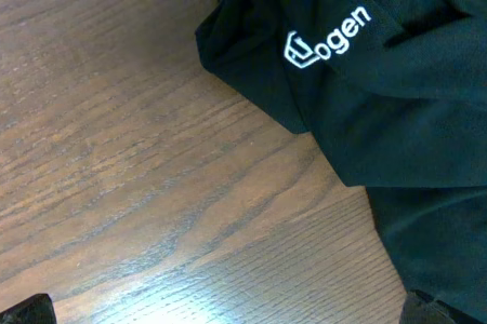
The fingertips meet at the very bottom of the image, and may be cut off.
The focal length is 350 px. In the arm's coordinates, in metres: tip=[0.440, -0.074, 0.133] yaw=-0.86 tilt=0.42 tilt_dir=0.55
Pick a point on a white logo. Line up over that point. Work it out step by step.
White logo: at (301, 55)
Where the gripper would land: (210, 242)
Error right in the picture ≈ 0.050 m
Error up in the picture ≈ 0.113 m
Picture right, in the arm's axes = (cos(yaw), sin(yaw)) = (cos(-0.86), sin(-0.86)) = (0.652, -0.758)
Picture up, in the arm's axes = (-sin(yaw), cos(yaw)) = (0.758, 0.652)
Move = error right * picture right + error up * picture up = 0.050 * (0.652, -0.758) + 0.113 * (0.758, 0.652) = (0.118, 0.036) m
Target = tip + move = (0.440, -0.074) + (0.118, 0.036) = (0.558, -0.038) m
Length of the move = sqrt(0.118^2 + 0.036^2) = 0.123 m
Lined up before moving (within 0.02 m)? 0.123 >= 0.02, so no
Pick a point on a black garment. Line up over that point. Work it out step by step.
Black garment: at (434, 109)
Where the gripper would land: (210, 242)
Error right in the picture ≈ 0.131 m
Error up in the picture ≈ 0.084 m
Picture right, in the arm's axes = (cos(yaw), sin(yaw)) = (cos(-0.86), sin(-0.86)) = (0.652, -0.758)
Picture up, in the arm's axes = (-sin(yaw), cos(yaw)) = (0.758, 0.652)
Move = error right * picture right + error up * picture up = 0.131 * (0.652, -0.758) + 0.084 * (0.758, 0.652) = (0.149, -0.045) m
Target = tip + move = (0.440, -0.074) + (0.149, -0.045) = (0.589, -0.119) m
Length of the move = sqrt(0.149^2 + (-0.045)^2) = 0.156 m
Lined up before moving (within 0.02 m)? 0.156 >= 0.02, so no
